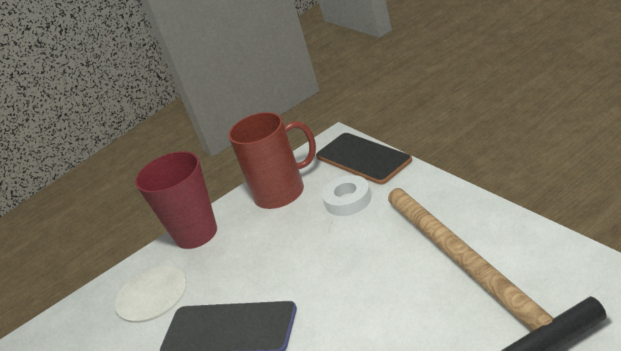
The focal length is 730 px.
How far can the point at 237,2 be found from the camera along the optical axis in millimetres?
2775

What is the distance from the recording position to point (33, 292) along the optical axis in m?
2.532

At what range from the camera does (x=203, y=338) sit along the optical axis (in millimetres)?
858

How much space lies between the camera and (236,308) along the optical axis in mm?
883

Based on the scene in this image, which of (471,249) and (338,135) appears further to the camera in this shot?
(338,135)

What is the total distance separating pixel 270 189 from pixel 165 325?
0.784 feet

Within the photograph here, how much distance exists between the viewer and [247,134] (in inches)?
41.29

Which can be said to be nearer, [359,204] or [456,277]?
[456,277]

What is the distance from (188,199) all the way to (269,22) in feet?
6.664

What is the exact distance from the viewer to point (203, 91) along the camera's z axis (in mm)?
2819

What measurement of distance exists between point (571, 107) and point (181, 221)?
1969 millimetres

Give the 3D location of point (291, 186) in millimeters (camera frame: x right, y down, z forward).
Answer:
(-28, 16, 1031)

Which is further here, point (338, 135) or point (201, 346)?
point (338, 135)

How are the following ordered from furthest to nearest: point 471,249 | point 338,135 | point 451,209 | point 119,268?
point 338,135 > point 119,268 > point 451,209 > point 471,249

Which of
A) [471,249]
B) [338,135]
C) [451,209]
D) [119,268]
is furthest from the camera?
[338,135]

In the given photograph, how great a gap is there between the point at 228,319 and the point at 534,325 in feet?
1.157

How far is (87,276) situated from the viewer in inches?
99.54

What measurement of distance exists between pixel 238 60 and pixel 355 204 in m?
1.981

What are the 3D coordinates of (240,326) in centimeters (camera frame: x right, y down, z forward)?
(-8.2, 17.8, 85.7)

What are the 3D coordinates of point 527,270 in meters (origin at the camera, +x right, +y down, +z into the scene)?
(0.246, 0.107, 0.822)

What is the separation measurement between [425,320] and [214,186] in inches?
80.25

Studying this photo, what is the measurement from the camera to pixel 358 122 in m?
2.876

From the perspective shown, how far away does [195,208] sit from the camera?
3.206 ft
